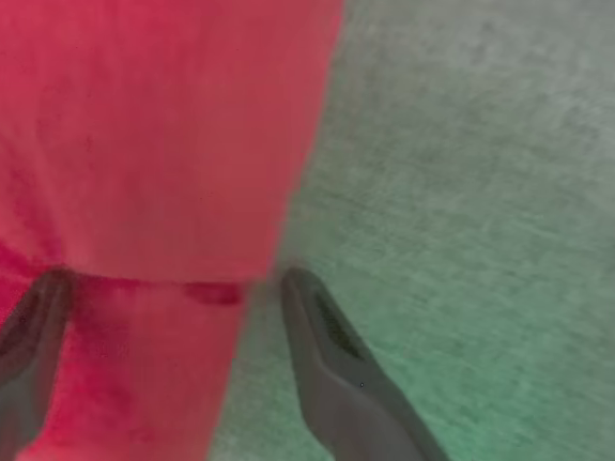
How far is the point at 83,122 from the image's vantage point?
0.087 m

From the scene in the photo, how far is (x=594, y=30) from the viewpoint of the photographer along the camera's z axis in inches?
3.98

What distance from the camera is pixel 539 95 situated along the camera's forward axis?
0.103 metres

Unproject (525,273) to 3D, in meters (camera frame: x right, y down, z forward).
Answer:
(0.038, 0.007, 0.108)

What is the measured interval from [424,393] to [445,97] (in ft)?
0.184

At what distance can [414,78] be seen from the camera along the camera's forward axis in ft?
0.334

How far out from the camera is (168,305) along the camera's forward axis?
0.105 metres

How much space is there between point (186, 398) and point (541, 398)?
6.7 centimetres

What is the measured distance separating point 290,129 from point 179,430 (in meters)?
0.069

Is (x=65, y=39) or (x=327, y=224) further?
(x=327, y=224)

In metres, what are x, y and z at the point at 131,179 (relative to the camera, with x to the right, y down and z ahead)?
(-0.032, -0.009, 0.093)

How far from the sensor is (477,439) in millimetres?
115

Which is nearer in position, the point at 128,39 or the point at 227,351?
the point at 128,39

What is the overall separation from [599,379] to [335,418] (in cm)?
5.4

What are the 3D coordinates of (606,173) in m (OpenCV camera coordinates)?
(0.050, -0.010, 0.105)

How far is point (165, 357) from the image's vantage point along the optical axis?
0.355 feet

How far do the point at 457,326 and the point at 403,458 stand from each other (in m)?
0.041

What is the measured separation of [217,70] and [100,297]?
52 mm

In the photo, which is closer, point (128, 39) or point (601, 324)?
point (128, 39)

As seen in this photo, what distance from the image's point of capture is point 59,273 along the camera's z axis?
0.098m

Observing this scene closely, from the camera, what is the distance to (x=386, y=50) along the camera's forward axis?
0.101m
